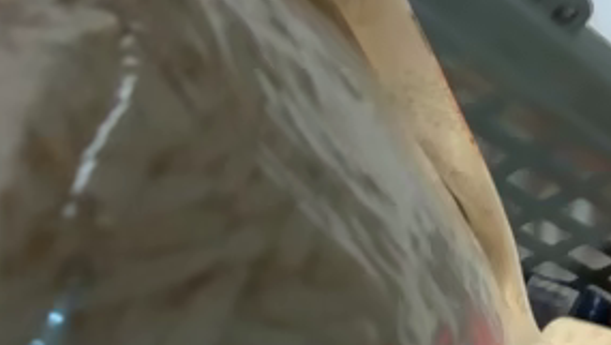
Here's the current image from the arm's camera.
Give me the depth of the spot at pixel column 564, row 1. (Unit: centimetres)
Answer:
22.0
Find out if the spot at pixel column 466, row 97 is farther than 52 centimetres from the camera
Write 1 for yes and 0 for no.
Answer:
0
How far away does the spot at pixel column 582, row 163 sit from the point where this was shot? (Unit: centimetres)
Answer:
27.8
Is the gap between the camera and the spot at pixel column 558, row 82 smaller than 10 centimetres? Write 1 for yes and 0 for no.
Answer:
0
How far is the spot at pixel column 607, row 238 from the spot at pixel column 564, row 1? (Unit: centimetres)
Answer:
14.6
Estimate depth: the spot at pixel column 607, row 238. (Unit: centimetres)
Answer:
32.1
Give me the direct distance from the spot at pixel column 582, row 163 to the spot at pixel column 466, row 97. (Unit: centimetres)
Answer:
6.5
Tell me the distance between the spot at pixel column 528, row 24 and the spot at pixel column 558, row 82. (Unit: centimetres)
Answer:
3.1
